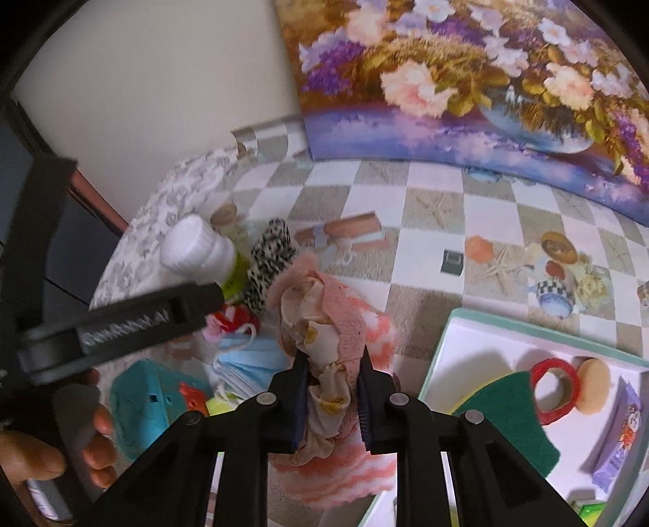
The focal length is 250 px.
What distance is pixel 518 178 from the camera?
0.225 m

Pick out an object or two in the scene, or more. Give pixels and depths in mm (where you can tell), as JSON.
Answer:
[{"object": "cream floral fabric scrunchie", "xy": [321, 357], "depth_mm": 103}, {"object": "checkered tabletop", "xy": [426, 227], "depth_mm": 232}, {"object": "pink-and-white striped fuzzy cloth", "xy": [357, 462]}]

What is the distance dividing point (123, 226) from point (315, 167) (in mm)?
1481

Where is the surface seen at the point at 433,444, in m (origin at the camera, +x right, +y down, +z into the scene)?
(0.029, 0.045, 0.055)

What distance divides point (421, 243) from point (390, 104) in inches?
6.90

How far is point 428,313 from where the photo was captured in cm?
19.5

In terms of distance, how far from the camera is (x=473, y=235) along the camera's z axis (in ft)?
0.698

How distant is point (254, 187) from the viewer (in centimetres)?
34.3

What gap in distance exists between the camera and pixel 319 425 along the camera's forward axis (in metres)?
0.097

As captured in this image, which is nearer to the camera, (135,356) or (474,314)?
(474,314)

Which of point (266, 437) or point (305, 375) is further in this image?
point (305, 375)

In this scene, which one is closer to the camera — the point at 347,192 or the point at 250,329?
the point at 250,329

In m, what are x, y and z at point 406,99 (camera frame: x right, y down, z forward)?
(0.090, -0.217, 0.220)

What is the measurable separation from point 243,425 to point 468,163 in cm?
33.4

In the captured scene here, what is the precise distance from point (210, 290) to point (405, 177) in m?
0.248

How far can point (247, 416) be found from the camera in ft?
0.224

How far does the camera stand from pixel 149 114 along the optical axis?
40.4 centimetres

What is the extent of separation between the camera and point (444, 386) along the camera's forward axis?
0.163 metres
